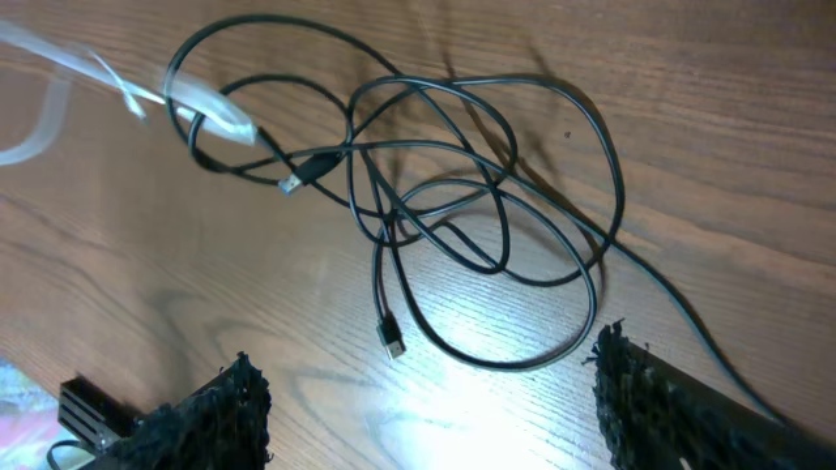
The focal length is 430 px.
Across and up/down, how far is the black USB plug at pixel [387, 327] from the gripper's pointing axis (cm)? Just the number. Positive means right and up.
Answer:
[-2.4, -15.1]
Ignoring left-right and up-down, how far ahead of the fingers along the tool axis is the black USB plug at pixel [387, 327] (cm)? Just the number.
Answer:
22.2
